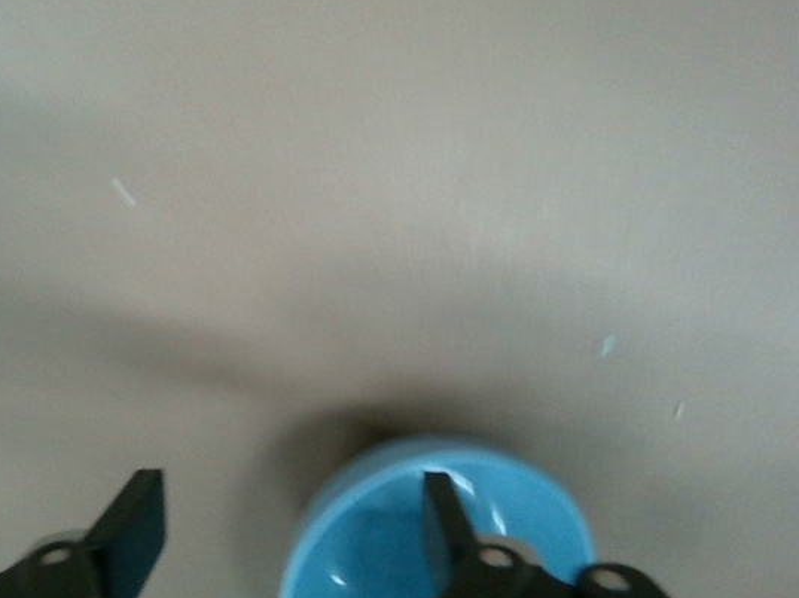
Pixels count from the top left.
For a straight-on approach to the blue bowl at [369, 561], shift the end effector 1.2 inches right and 2.7 inches down.
Moving straight along its axis, the tool tip reaches the level of the blue bowl at [369, 561] after 3.8 inches.
